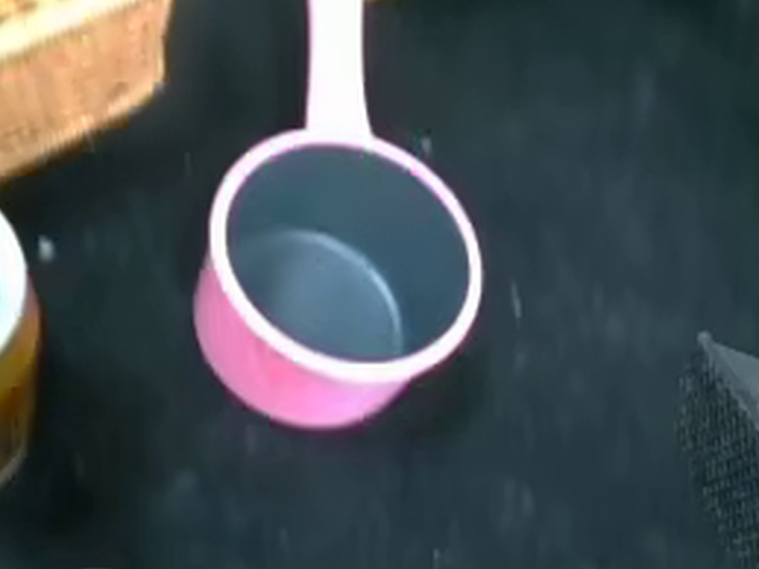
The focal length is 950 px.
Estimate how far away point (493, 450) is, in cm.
34.4
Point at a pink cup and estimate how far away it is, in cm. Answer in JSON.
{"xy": [344, 274], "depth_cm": 34.7}
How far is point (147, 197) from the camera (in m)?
0.348
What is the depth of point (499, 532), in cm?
33.3
